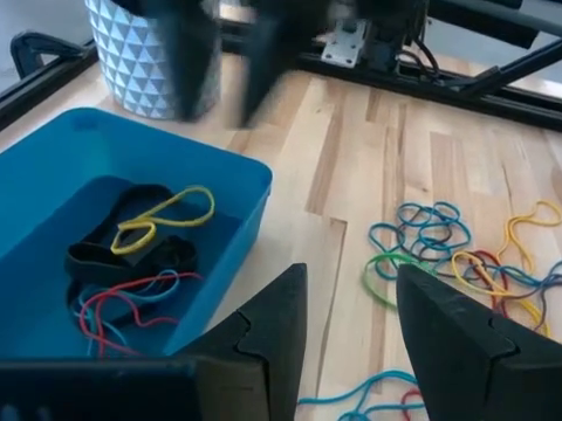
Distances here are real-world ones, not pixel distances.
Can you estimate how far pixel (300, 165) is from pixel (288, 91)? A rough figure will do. My estimate is 6 inches.
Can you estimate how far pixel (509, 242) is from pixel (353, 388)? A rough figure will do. My estimate is 9 inches.
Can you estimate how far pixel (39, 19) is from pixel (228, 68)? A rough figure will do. My estimate is 102 inches.
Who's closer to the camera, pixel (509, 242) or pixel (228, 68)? It looks like pixel (509, 242) is nearer.
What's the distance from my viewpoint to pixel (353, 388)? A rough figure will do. Its depth is about 10 inches.
